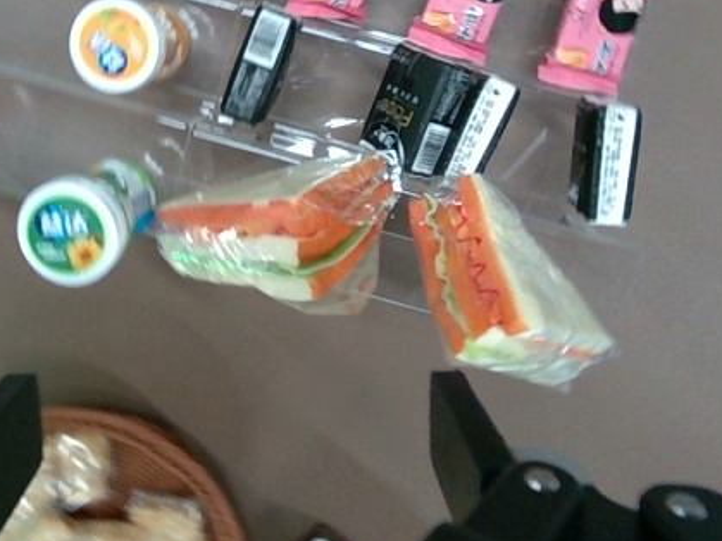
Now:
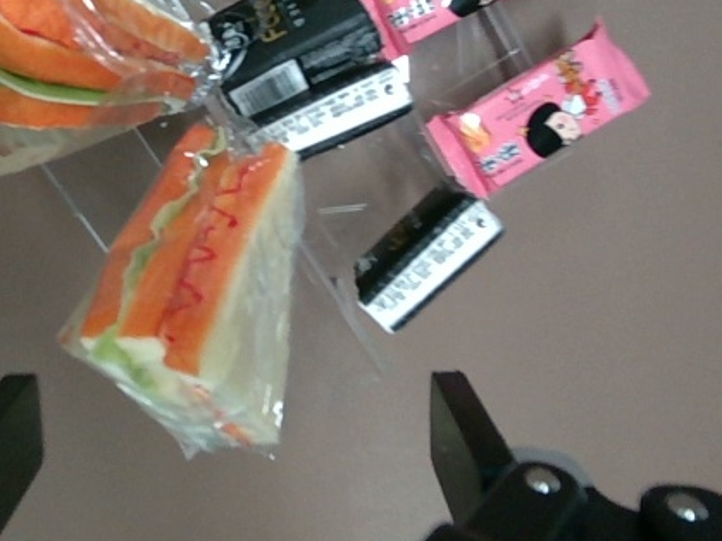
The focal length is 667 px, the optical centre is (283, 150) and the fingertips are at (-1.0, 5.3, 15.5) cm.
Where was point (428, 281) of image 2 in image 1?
[620, 177]
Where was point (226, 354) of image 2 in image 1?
[534, 308]
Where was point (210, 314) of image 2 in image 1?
[509, 295]
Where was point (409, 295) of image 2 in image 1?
[616, 194]
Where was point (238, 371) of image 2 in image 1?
[549, 313]
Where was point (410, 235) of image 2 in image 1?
[585, 158]
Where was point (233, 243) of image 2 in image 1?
[488, 250]
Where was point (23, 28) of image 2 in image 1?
[309, 234]
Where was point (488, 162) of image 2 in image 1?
[598, 67]
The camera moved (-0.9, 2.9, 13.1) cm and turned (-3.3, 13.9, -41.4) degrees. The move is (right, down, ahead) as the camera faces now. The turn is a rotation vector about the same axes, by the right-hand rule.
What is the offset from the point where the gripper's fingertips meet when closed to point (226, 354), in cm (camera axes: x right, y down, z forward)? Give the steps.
Same point in image 1: (534, 308)
Lens distortion: small
Corrected for the turn = (534, 308) rotated by (3.3, -13.9, 41.4) degrees = (230, 331)
Shift in y = 331 - 354 = -23 px
Pixels from centre = 331 - 150 = 181 px
Depth = (focal length × move down - pixels from centre × move ahead) / shift = (667 × 2.9 - 181 × 13.1) / (-23) = (1934.3 - 2371.1) / (-23) = -436.8 / (-23) = 19.0 cm
Right of the camera = (x - centre x) × depth / focal length = (226 - 283) × 19.0 / 667 = -1.6 cm
Down from the camera = (y - centre y) × depth / focal length = (354 - 150) × 19.0 / 667 = 5.8 cm
From the fingertips = (right, down, depth) - fingertips = (-1.6, 5.8, 19.0) - (-1.0, 5.3, 15.5) = (-0.6, 0.5, 3.5) cm
Between the fingers? no
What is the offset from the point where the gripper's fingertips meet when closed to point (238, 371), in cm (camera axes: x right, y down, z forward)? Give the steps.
Same point in image 1: (549, 313)
Lens distortion: small
Corrected for the turn = (549, 313) rotated by (3.3, -13.9, 41.4) degrees = (237, 343)
Shift in y = 343 - 371 = -28 px
Pixels from centre = 343 - 150 = 193 px
Depth = (focal length × move down - pixels from centre × move ahead) / shift = (667 × 2.9 - 193 × 13.1) / (-28) = (1934.3 - 2528.3) / (-28) = -594 / (-28) = 21.2 cm
Right of the camera = (x - centre x) × depth / focal length = (238 - 283) × 21.2 / 667 = -1.4 cm
Down from the camera = (y - centre y) × depth / focal length = (371 - 150) × 21.2 / 667 = 7.0 cm
From the fingertips = (right, down, depth) - fingertips = (-1.4, 7.0, 21.2) - (-1.0, 5.3, 15.5) = (-0.4, 1.7, 5.7) cm
Between the fingers? no
